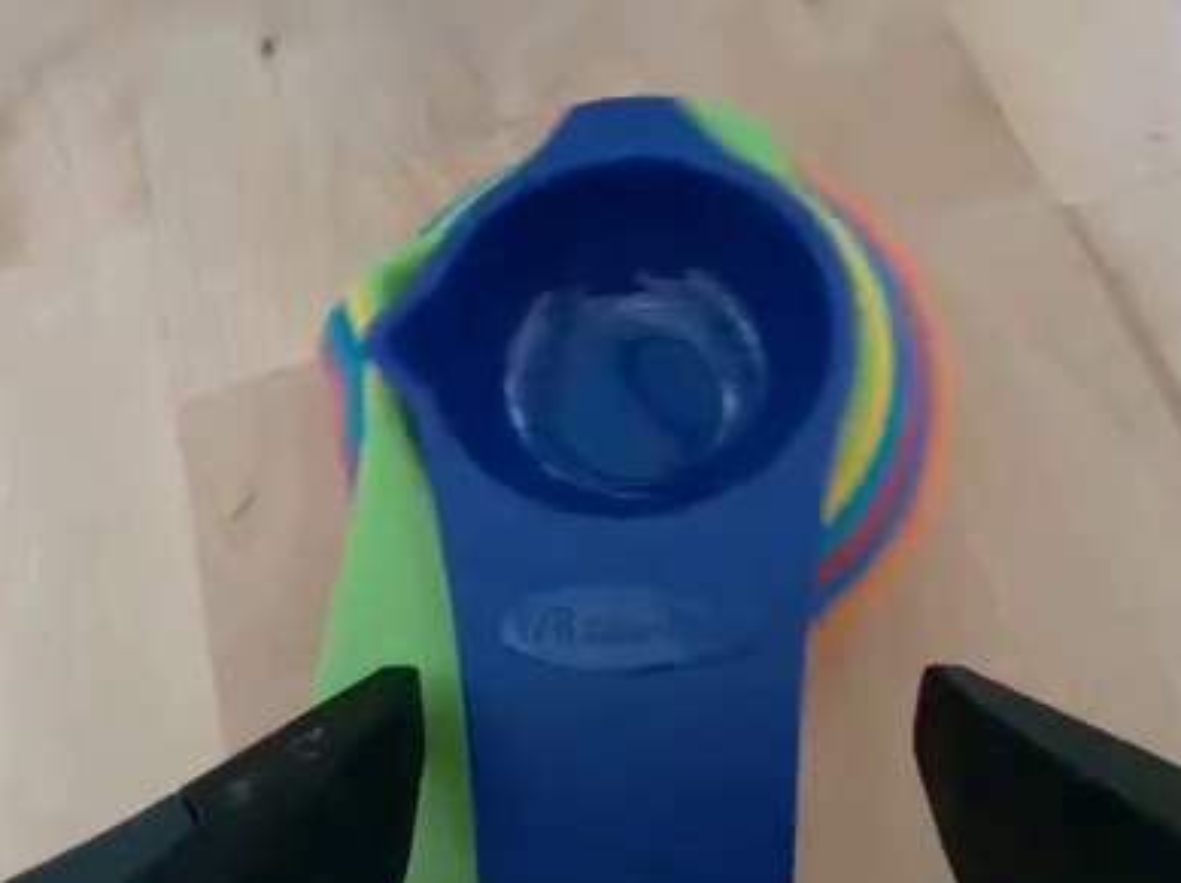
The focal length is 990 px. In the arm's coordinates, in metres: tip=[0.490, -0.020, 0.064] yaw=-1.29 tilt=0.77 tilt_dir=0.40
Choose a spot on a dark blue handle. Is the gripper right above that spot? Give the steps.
Dark blue handle: at (623, 793)
Going straight down, the gripper lands at: (675, 727)
Gap right in the image ≈ -0.006 m
Gap up in the image ≈ -0.007 m
Image right, in the arm's axes = (cos(yaw), sin(yaw)) = (cos(-1.29), sin(-1.29)) = (0.277, -0.961)
Image up, in the arm's axes = (-sin(yaw), cos(yaw)) = (0.961, 0.277)
Move = gap right × image right + gap up × image up = -0.006 × (0.277, -0.961) + (-0.007) × (0.961, 0.277) = (-0.008, 0.004) m
New position = tip + move = (0.490, -0.020) + (-0.008, 0.004) = (0.482, -0.016) m
Length of the move = √((-0.008)² + 0.004²) = 0.009 m
Lined up (within 0.02 m)? 0.009 < 0.02, so yes
